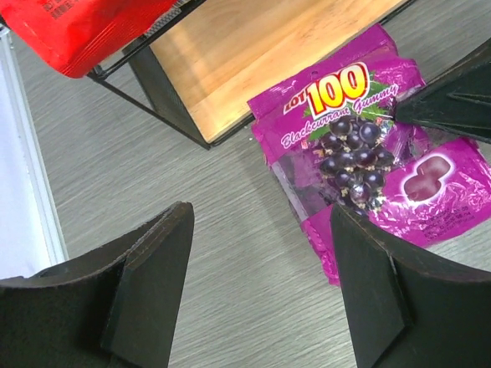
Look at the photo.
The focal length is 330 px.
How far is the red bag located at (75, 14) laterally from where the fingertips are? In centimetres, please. left: 7.9
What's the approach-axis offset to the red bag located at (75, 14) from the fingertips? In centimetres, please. 5.9
